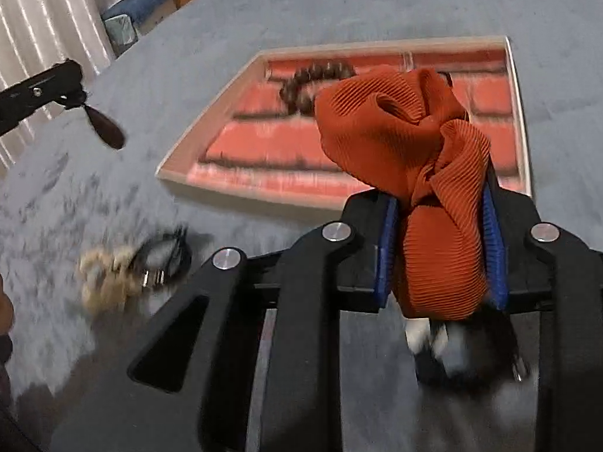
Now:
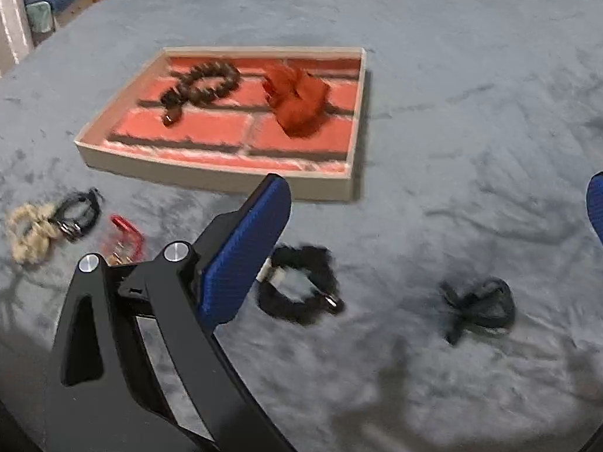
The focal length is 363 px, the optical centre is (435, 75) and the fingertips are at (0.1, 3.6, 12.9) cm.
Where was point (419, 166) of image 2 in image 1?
[599, 179]
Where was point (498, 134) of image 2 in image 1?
out of view
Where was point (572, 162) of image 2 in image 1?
out of view
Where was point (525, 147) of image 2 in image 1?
out of view
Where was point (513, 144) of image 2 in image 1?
out of view
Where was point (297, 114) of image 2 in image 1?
[443, 123]
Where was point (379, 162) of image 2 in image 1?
[552, 178]
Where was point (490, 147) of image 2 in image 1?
out of view
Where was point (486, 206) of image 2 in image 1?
out of view
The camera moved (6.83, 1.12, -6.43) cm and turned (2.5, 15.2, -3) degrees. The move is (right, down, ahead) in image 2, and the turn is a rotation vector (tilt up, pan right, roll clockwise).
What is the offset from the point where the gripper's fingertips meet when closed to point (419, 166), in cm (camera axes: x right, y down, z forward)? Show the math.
Match in image 1: (599, 179)
Lens distortion: too large to triangulate
Depth by eye: about 34.5 cm
Right of the camera: about -1.5 cm
Down from the camera: about 8.8 cm
Offset = (right, down, depth) - fingertips = (-1.5, 8.8, 34.5) - (0.1, 3.6, 12.9) = (-1.6, 5.2, 21.6) cm
Would the fingertips close on that exact spot? no
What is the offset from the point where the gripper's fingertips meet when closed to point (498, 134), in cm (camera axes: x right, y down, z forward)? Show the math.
Match in image 1: out of view, so can't triangulate
Depth by eye: about 38.5 cm
Right of the camera: about 6.9 cm
Down from the camera: about 6.4 cm
Offset = (right, down, depth) - fingertips = (6.9, 6.4, 38.5) - (0.1, 3.6, 12.9) = (6.8, 2.8, 25.6) cm
Would the fingertips close on that exact spot? no
